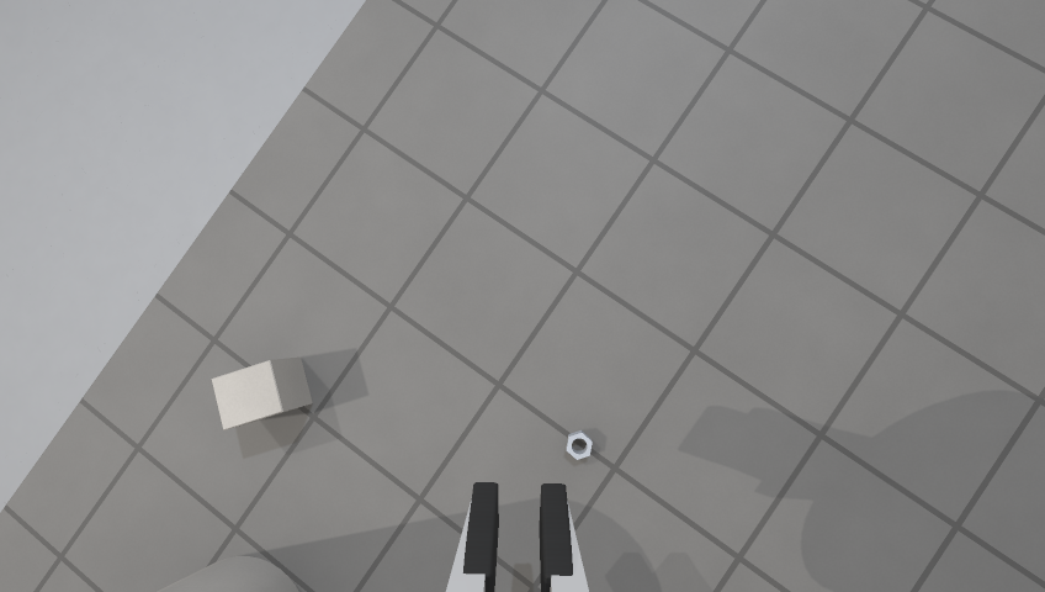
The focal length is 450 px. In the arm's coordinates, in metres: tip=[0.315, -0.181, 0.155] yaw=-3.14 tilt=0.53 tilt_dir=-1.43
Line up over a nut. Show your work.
Nut: at (583, 452)
Where the gripper would land: (531, 450)
Error right in the picture ≈ 0.022 m
Error up in the picture ≈ 0.001 m
Picture right, in the arm's axes = (cos(yaw), sin(yaw)) = (cos(-3.14), sin(-3.14)) = (-1.000, -0.002)
Picture up, in the arm's axes = (-sin(yaw), cos(yaw)) = (0.002, -1.000)
Move = error right × picture right + error up × picture up = 0.022 × (-1.000, -0.002) + 0.001 × (0.002, -1.000) = (-0.022, -0.001) m
New position = tip + move = (0.315, -0.181) + (-0.022, -0.001) = (0.293, -0.182) m
Length of the move = √((-0.022)² + (-0.001)²) = 0.022 m
Already lined up (within 0.02 m)? 0.022 ≥ 0.02, so no
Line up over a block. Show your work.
Block: at (261, 391)
Where the gripper would land: (531, 450)
Error right in the picture ≈ -0.105 m
Error up in the picture ≈ 0.023 m
Picture right, in the arm's axes = (cos(yaw), sin(yaw)) = (cos(-3.14), sin(-3.14)) = (-1.000, -0.002)
Picture up, in the arm's axes = (-sin(yaw), cos(yaw)) = (0.002, -1.000)
Move = error right × picture right + error up × picture up = -0.105 × (-1.000, -0.002) + 0.023 × (0.002, -1.000) = (0.105, -0.023) m
New position = tip + move = (0.315, -0.181) + (0.105, -0.023) = (0.420, -0.204) m
Length of the move = √(0.105² + (-0.023)²) = 0.107 m
Already lined up (within 0.02 m)? 0.107 ≥ 0.02, so no
